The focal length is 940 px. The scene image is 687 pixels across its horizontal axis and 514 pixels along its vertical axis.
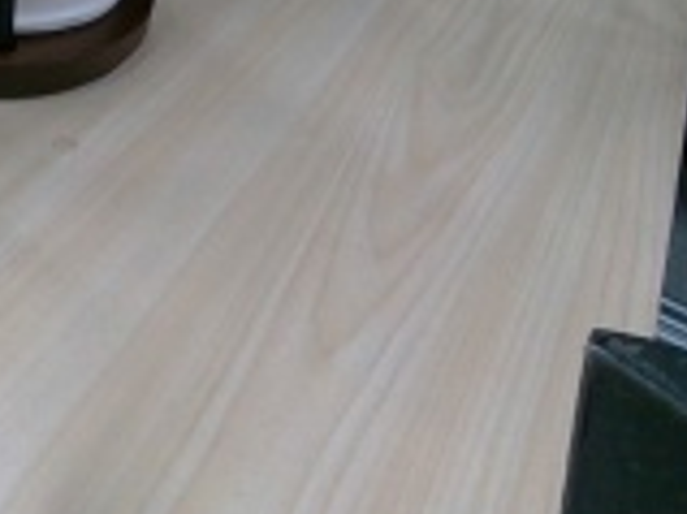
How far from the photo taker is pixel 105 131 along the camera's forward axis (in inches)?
9.35

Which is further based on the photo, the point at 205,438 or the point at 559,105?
the point at 559,105

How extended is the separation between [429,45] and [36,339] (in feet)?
0.638

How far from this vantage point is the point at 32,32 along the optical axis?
0.767 feet

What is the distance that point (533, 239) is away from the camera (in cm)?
27.3

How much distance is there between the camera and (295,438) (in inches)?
7.49

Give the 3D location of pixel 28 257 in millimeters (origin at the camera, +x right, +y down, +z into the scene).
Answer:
(-68, 0, 197)

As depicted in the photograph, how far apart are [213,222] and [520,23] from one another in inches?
7.29

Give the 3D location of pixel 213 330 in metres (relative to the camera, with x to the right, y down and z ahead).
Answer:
(-0.028, 0.016, 0.203)

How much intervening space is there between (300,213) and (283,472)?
0.262 ft

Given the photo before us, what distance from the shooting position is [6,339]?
0.179 metres

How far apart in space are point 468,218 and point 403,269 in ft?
0.113

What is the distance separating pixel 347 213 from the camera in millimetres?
250

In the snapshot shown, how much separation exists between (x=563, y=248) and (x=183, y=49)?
121 millimetres

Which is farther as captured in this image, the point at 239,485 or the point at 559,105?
the point at 559,105

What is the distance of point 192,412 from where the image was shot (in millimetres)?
184

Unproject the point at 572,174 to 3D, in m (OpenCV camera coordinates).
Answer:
(0.066, -0.024, 0.305)

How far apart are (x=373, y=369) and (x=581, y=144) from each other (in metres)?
0.139

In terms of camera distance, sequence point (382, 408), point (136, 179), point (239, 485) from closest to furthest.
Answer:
point (239, 485) → point (382, 408) → point (136, 179)

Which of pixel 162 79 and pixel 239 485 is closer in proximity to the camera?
pixel 239 485

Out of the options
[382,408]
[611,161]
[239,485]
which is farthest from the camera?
[611,161]

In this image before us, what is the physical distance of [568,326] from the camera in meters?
0.250

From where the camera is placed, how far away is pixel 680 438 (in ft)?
0.287
